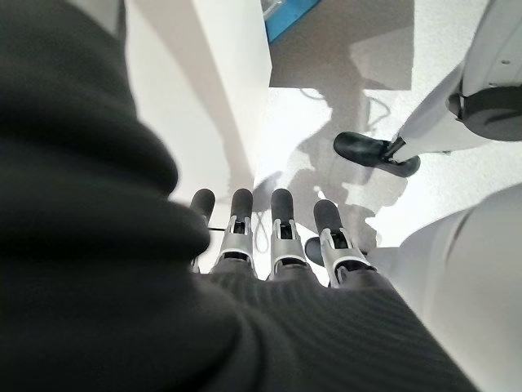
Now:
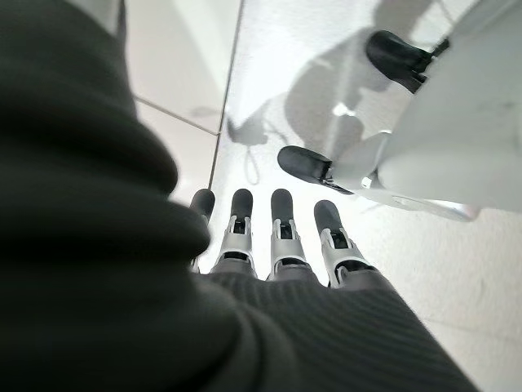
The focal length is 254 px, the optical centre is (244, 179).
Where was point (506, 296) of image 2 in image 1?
out of view
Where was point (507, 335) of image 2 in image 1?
out of view
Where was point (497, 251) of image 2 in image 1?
out of view
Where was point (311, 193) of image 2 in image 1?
hidden
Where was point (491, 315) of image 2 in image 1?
out of view
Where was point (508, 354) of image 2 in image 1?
out of view
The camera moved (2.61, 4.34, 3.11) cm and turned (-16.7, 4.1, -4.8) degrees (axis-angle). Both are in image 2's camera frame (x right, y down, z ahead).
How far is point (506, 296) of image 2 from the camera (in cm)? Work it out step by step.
Match in image 1: out of view, so can't triangulate
Depth by eye: about 53.1 cm
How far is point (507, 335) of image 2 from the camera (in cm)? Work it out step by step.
Match in image 1: out of view, so can't triangulate
Depth by eye: about 53.7 cm
